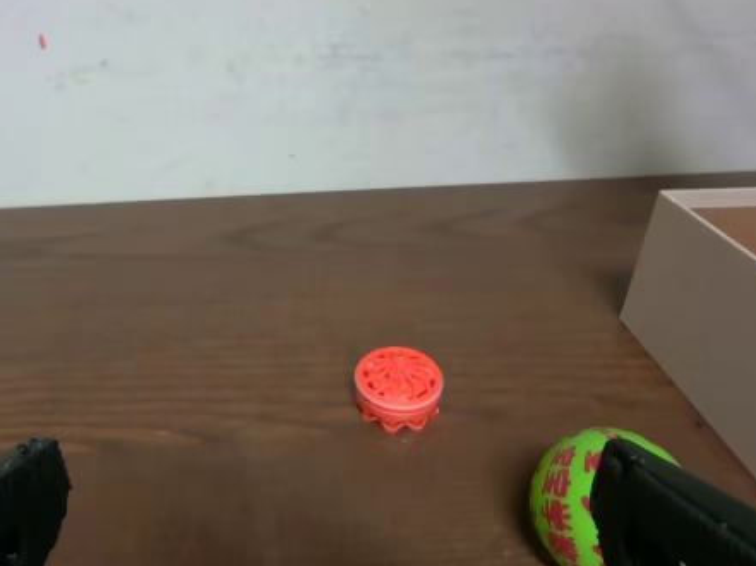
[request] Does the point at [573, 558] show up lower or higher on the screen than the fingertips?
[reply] lower
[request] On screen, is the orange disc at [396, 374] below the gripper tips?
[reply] no
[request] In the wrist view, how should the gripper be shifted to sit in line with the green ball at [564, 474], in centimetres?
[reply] right 10.3 centimeters / down 10.6 centimeters
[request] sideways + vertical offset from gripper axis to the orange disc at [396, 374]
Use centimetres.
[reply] right 4.5 centimeters / down 13.0 centimeters
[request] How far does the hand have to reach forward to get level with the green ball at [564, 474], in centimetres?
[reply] 10.1 centimeters
